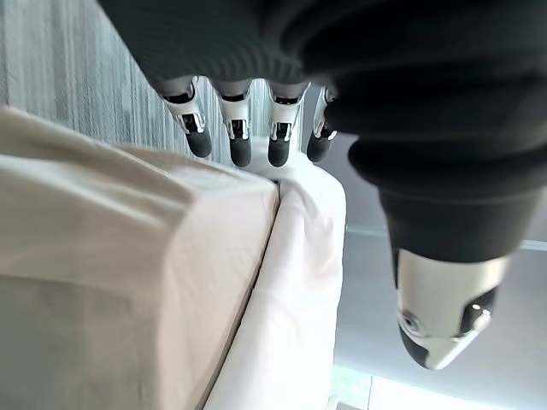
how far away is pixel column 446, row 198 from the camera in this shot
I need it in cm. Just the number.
6.4
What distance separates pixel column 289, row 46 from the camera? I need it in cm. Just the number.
6.4
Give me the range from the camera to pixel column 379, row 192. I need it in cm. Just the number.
8.1
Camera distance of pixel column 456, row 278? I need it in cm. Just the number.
7.6
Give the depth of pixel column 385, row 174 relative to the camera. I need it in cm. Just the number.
7.1
